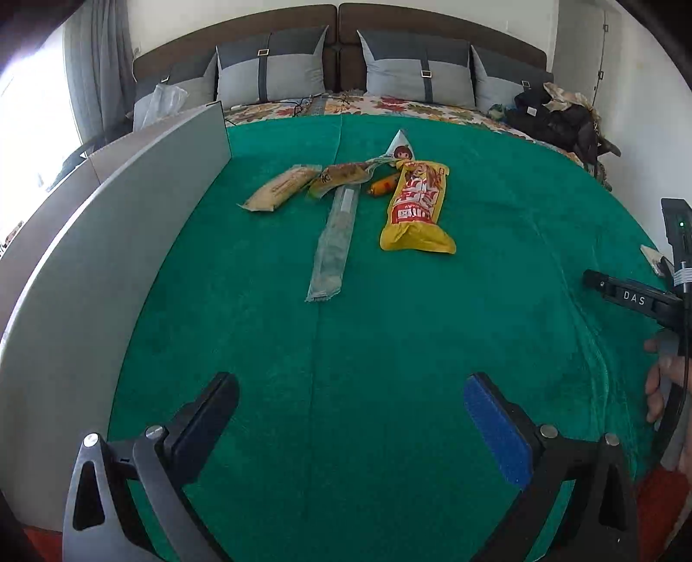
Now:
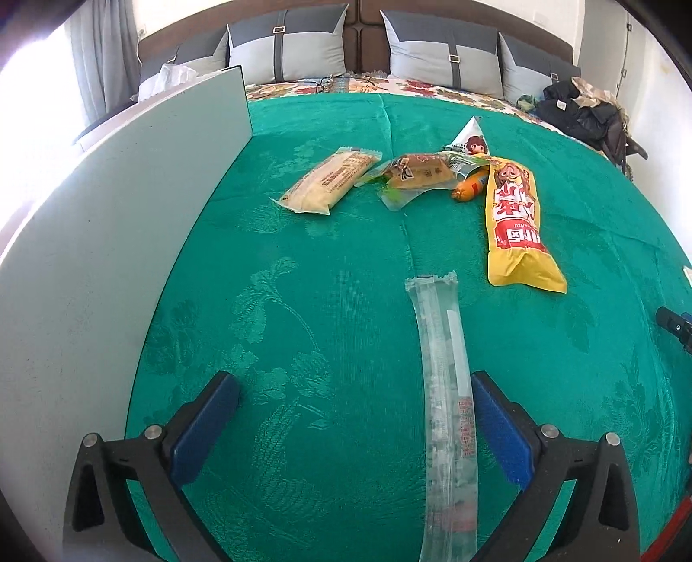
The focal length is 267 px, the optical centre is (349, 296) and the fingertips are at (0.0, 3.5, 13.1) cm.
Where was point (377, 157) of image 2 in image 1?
[318, 169]
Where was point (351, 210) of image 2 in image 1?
[291, 208]
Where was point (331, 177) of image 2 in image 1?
[278, 186]
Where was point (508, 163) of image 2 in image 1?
[421, 163]
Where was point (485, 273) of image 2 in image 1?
[379, 243]
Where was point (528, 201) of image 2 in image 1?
[431, 190]
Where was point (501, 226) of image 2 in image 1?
[396, 209]
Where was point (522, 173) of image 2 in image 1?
[433, 170]
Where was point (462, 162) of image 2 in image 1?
[378, 166]
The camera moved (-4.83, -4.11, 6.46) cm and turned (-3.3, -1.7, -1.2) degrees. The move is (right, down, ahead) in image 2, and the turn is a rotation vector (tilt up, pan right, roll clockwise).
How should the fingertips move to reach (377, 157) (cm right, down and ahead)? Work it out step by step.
Match in image 1: (318, 169)
Lens distortion: too large to triangulate
Depth ≈ 20.3 cm
Right of the camera ≈ 2.4 cm
Down from the camera ≈ -11.8 cm
From the fingertips = (right, down, depth) - fingertips = (2.4, -11.8, 20.3) - (0.0, 3.5, 13.1) = (2.4, -15.3, 7.2) cm
Between the fingers? no
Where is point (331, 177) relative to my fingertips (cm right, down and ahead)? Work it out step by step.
Match in image 1: (278, 186)
Lens distortion: too large to triangulate
Depth ≈ 17.3 cm
Right of the camera ≈ -1.3 cm
Down from the camera ≈ -8.4 cm
From the fingertips = (right, down, depth) - fingertips = (-1.3, -8.4, 17.3) - (0.0, 3.5, 13.1) = (-1.3, -11.9, 4.2) cm
Between the fingers? no
